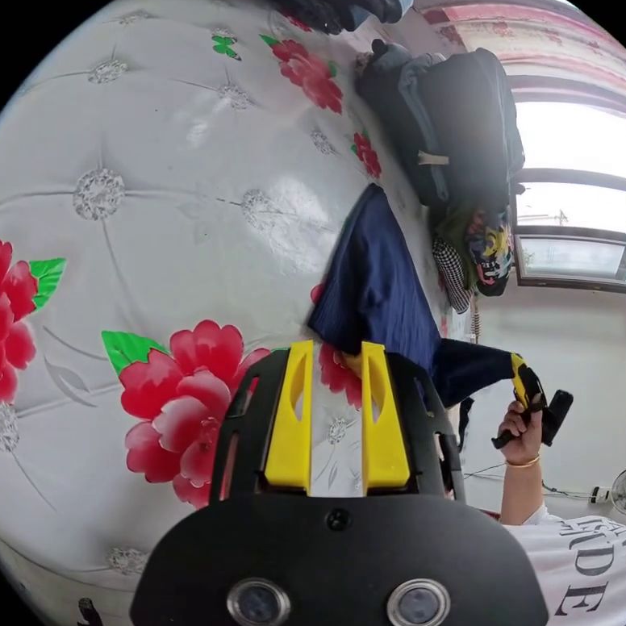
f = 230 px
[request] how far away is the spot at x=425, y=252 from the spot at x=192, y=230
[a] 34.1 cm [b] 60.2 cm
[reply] b
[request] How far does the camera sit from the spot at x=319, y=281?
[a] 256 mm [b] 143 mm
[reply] a
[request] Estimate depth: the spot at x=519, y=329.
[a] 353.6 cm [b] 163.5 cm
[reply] b
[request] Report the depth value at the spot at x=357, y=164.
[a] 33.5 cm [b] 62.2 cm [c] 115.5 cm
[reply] a
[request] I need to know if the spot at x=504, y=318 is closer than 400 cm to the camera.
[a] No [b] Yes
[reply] b
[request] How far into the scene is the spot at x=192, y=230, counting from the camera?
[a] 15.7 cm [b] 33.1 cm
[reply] a
